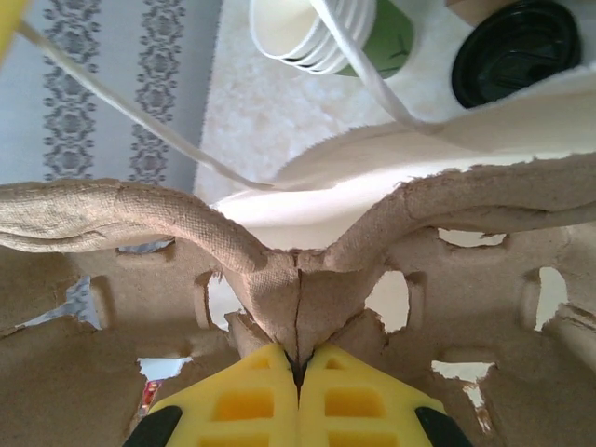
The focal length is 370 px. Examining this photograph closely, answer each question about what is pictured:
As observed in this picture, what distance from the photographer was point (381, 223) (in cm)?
7.5

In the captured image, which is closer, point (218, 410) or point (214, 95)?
point (218, 410)

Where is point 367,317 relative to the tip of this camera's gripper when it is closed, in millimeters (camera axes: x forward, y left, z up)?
(1, -17, 12)

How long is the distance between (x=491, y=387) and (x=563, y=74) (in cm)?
25.6

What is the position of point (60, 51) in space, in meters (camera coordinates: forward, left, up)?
(0.517, 0.340, 0.251)

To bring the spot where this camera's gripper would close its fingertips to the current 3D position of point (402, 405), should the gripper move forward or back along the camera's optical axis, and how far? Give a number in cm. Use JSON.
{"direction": "back", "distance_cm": 3.0}

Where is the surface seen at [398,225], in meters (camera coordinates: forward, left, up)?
(0.075, -0.020, 0.000)

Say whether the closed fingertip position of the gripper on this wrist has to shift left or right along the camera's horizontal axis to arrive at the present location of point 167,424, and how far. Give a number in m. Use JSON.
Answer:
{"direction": "left", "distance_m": 0.022}

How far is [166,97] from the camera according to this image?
0.66 m

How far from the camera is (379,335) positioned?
0.10 meters

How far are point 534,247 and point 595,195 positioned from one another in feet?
0.06

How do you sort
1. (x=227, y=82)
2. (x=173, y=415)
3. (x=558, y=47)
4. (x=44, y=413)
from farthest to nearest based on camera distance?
(x=227, y=82), (x=558, y=47), (x=44, y=413), (x=173, y=415)

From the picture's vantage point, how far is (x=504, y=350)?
0.10 meters

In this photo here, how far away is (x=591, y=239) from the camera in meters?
0.08

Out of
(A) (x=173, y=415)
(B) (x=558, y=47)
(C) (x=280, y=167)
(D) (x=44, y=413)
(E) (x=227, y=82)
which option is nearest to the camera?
(A) (x=173, y=415)

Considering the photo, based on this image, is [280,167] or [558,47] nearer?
[558,47]

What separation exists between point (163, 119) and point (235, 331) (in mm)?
662

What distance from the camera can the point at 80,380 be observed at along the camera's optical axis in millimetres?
106

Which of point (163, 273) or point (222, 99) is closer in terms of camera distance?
point (163, 273)

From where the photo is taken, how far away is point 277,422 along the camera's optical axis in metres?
0.06

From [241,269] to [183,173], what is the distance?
71.5 cm

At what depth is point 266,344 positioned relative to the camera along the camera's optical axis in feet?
0.29

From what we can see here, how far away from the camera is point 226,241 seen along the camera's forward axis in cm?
7.8

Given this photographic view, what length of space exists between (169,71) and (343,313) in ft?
2.23

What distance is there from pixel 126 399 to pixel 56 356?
0.02 metres

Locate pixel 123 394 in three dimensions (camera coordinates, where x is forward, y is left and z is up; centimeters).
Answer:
(11.0, 5.3, -5.0)

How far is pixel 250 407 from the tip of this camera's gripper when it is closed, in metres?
0.03
